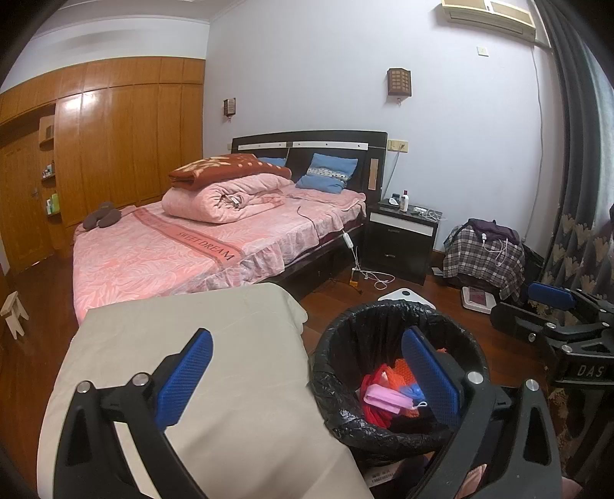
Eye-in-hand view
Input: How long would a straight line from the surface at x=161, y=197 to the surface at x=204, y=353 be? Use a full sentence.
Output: The direct distance between the surface at x=161, y=197 and the surface at x=204, y=353 works out to 3.51 metres.
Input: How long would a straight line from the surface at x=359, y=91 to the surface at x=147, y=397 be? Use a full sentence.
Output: The direct distance between the surface at x=359, y=91 and the surface at x=147, y=397 works out to 2.19 metres.
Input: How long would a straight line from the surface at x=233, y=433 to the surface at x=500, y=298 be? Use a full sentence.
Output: The direct distance between the surface at x=233, y=433 and the surface at x=500, y=298 works out to 1.77 metres.
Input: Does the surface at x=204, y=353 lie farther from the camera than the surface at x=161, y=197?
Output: no
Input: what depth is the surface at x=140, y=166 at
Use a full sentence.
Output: From where the picture was taken, the surface at x=140, y=166 is about 2.37 metres away.
